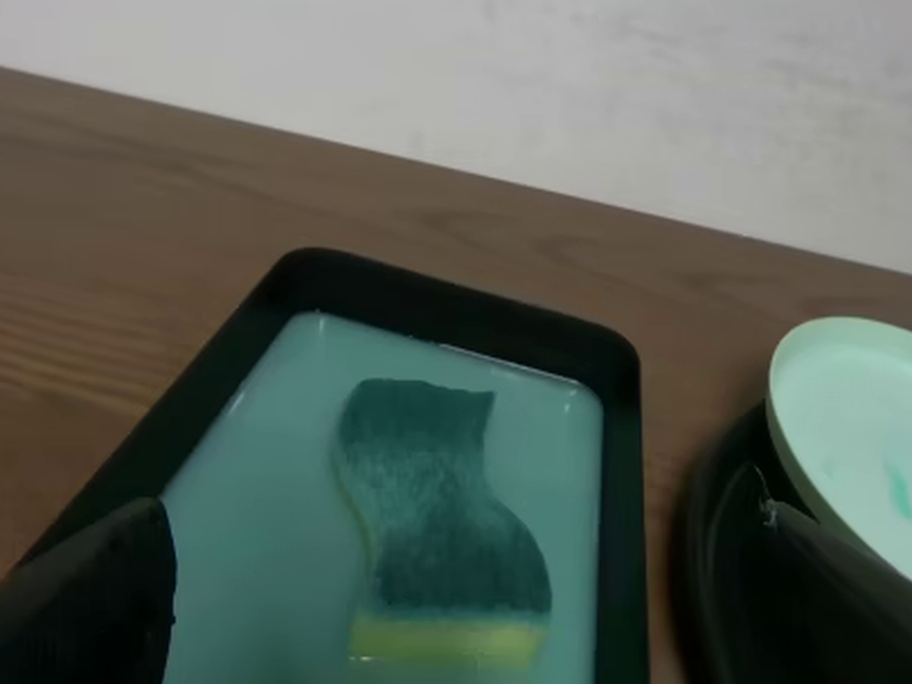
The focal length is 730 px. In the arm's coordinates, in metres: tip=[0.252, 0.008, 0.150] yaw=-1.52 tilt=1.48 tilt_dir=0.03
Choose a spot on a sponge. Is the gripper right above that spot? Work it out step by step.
Sponge: at (451, 608)
Going straight down, the gripper lands: below the image
Offset right in the image ≈ 0.027 m
Offset up in the image ≈ 0.084 m
Image right, in the arm's axes = (cos(yaw), sin(yaw)) = (cos(-1.52), sin(-1.52)) = (0.051, -0.999)
Image up, in the arm's axes = (-sin(yaw), cos(yaw)) = (0.999, 0.051)
Move = offset right × image right + offset up × image up = 0.027 × (0.051, -0.999) + 0.084 × (0.999, 0.051) = (0.085, -0.023) m
Target = tip + move = (0.252, 0.008) + (0.085, -0.023) = (0.337, -0.015) m
Distance to move = √(0.085² + (-0.023)²) = 0.088 m
Lined up (within 0.02 m)? 0.088 ≥ 0.02, so no
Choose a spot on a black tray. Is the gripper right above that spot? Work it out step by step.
Black tray: at (802, 615)
Going straight down, the gripper lands: below the image
Offset right in the image ≈ 0.037 m
Offset up in the image ≈ -0.014 m (measured parallel to the ground, though from here the point appears above the landing spot)
Image right, in the arm's axes = (cos(yaw), sin(yaw)) = (cos(-1.52), sin(-1.52)) = (0.051, -0.999)
Image up, in the arm's axes = (-sin(yaw), cos(yaw)) = (0.999, 0.051)
Move = offset right × image right + offset up × image up = 0.037 × (0.051, -0.999) + (-0.014) × (0.999, 0.051) = (-0.012, -0.038) m
Target = tip + move = (0.252, 0.008) + (-0.012, -0.038) = (0.240, -0.030) m
Distance to move = √((-0.012)² + (-0.038)²) = 0.040 m
Lined up (within 0.02 m)? 0.040 ≥ 0.02, so no
